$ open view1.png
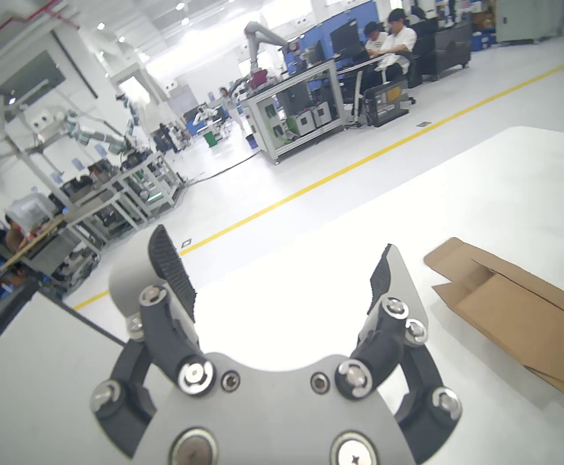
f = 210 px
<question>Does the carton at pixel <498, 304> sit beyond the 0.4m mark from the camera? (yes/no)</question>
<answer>No</answer>
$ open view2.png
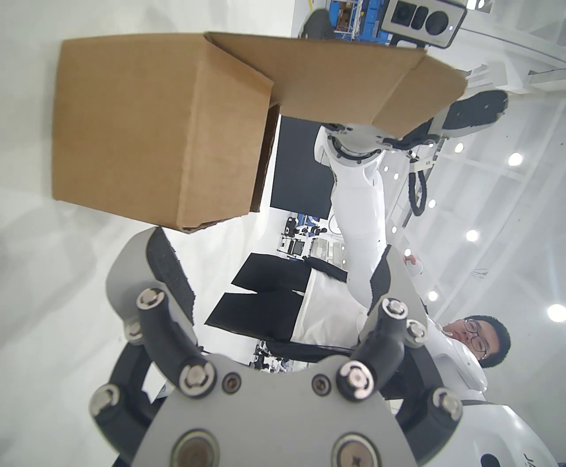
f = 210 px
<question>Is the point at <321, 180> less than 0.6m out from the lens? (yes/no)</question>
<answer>No</answer>
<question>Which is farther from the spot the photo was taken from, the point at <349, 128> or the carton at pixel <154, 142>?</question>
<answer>The point at <349, 128></answer>
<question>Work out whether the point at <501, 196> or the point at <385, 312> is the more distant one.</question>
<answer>The point at <501, 196></answer>
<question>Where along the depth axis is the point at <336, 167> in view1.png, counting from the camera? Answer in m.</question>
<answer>2.22m</answer>
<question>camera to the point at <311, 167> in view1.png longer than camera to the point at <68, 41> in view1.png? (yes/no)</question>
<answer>No</answer>
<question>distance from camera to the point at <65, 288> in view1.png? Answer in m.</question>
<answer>3.03m</answer>
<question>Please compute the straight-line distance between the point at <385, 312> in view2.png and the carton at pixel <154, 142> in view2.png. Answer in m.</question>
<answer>0.12m</answer>
